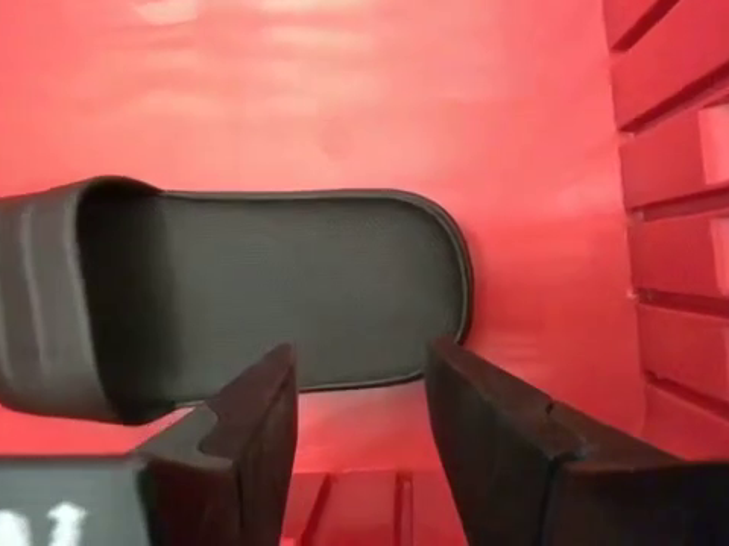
(1) Depth estimate for the point at <38, 223>, please. Roughly is fine. Reply in plain English.
Solution: Approximately 7 inches.
(2) Please identify which of the point at <586, 451> and the point at <9, 429> is nearest the camera. Reply in plain English.
Solution: Going with the point at <586, 451>.
(3) What's the depth to the point at <637, 205>? Roughly is fine. Reply in plain English.
Solution: Estimated at 7 inches.
(4) Does the point at <350, 287> fall at a range of less than 3 inches from the camera?
Solution: No
(5) In this picture, how far from the camera is the point at <401, 216>? Roughly is fine. Reply in plain English.
Solution: Around 8 inches.
(6) Estimate how far from the lens the point at <653, 399> is. Roughly is fine. Reply in plain English.
Solution: 8 inches, roughly.
